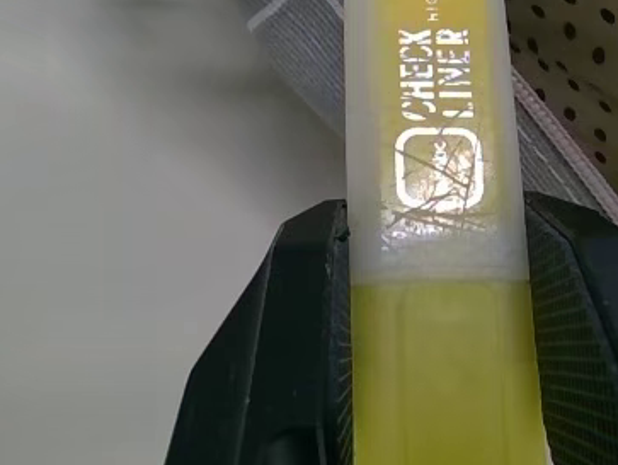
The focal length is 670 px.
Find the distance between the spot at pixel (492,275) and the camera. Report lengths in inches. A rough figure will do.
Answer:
Approximately 3 in.
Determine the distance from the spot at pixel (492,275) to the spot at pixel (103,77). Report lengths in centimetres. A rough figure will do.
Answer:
Approximately 11 cm.
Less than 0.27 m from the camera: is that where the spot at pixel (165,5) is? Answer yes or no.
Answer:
Yes.
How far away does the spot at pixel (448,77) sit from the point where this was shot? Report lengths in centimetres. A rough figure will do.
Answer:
Approximately 10 cm.
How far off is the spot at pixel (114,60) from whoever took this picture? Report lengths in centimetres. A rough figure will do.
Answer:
Approximately 16 cm.
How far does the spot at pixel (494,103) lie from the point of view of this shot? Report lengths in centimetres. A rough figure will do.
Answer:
Approximately 9 cm.
